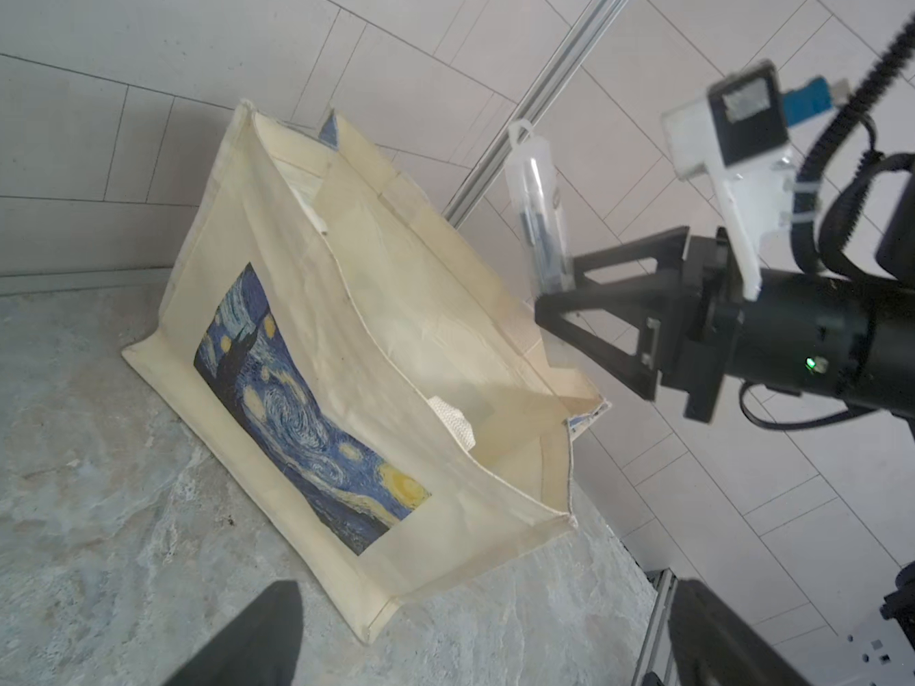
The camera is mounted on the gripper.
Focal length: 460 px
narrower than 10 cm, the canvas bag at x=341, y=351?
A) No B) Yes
A
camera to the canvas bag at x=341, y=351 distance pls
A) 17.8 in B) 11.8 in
B
